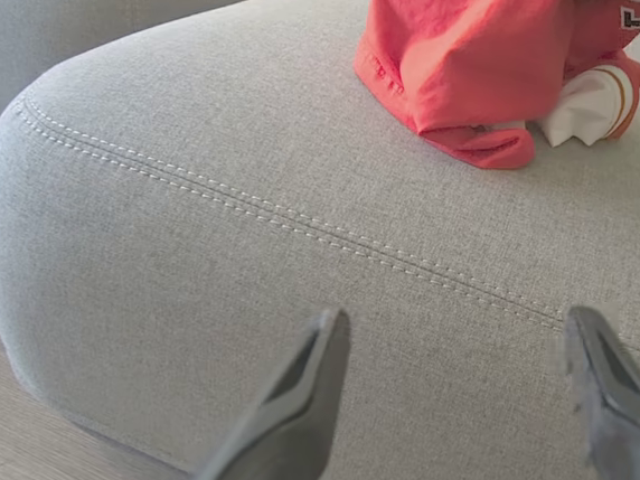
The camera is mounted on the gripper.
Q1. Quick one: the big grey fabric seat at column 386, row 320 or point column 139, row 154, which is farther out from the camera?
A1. Point column 139, row 154.

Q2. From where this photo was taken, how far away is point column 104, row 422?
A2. 435 mm.

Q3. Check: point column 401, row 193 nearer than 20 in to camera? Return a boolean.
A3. True

